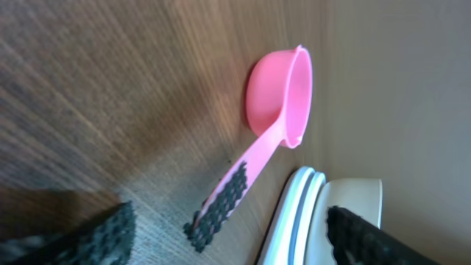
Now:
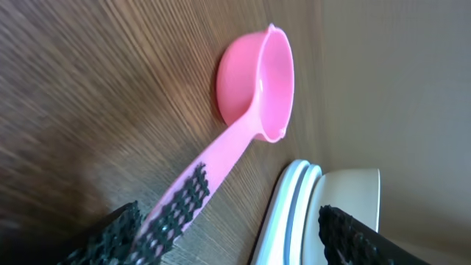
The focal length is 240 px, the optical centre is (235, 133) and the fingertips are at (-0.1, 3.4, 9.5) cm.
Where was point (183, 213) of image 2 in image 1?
[229, 202]
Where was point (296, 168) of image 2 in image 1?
[303, 175]
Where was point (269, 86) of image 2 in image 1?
[291, 98]
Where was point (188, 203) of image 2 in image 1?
[232, 194]
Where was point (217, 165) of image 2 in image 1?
[253, 165]
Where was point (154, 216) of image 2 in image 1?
[211, 201]
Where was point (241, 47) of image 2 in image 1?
[271, 64]
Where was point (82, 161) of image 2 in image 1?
[150, 153]
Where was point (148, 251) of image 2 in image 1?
[205, 229]
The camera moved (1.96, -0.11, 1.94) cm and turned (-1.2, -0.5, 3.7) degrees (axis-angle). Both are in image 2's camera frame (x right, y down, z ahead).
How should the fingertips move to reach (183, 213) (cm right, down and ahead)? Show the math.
Same point in image 1: (229, 202)
Lens distortion: small
Corrected for the turn = (229, 202) rotated by (1.2, 0.5, -3.7) degrees = (235, 197)
Parallax in x = 235 - 183 = 52 px
Pixels from centre = 235 - 235 = 0 px
Depth = (focal length * move right - pixels from centre * move ahead) / parallax = (240 * 1.96 - 0 * 1.94) / 52 = (470.4 - 0) / 52 = 470.4 / 52 = 9.0 cm
Right of the camera = (x - centre x) * depth / focal length = (183 - 235) * 9.0 / 240 = -1.9 cm
Down from the camera = (y - centre y) * depth / focal length = (213 - 133) * 9.0 / 240 = 3.0 cm
From the fingertips = (right, down, depth) - fingertips = (-1.9, 3.0, 9.0) - (-0.1, 3.4, 9.5) = (-1.8, -0.4, -0.5) cm
Would the fingertips close on that exact spot? yes
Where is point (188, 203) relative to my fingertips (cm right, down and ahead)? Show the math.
Same point in image 1: (232, 194)
Lens distortion: small
Corrected for the turn = (232, 194) rotated by (1.2, 0.5, -3.7) degrees = (238, 189)
Parallax in x = 238 - 188 = 50 px
Pixels from centre = 238 - 235 = 3 px
Depth = (focal length * move right - pixels from centre * move ahead) / parallax = (240 * 1.96 - 3 * 1.94) / 50 = (470.4 - 5.82) / 50 = 464.58 / 50 = 9.3 cm
Right of the camera = (x - centre x) * depth / focal length = (188 - 235) * 9.3 / 240 = -1.8 cm
Down from the camera = (y - centre y) * depth / focal length = (203 - 133) * 9.3 / 240 = 2.7 cm
From the fingertips = (right, down, depth) - fingertips = (-1.8, 2.7, 9.3) - (-0.1, 3.4, 9.5) = (-1.7, -0.7, -0.2) cm
Would the fingertips close on that exact spot? yes
